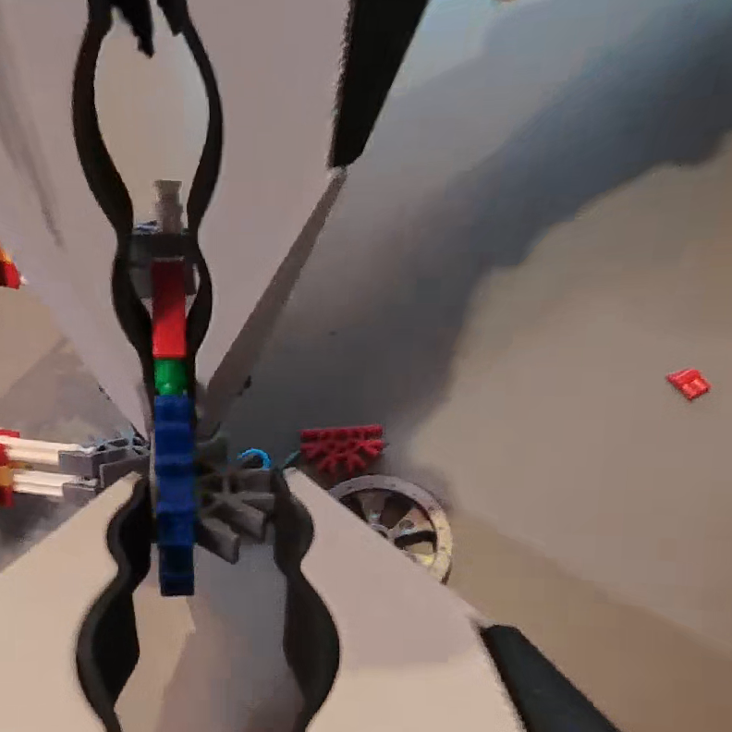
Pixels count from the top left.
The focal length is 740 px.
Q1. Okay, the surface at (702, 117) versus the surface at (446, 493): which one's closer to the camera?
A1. the surface at (446, 493)

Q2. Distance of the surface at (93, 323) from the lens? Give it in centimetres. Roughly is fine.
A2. 14 cm

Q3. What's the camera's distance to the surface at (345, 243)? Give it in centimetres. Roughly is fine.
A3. 26 cm

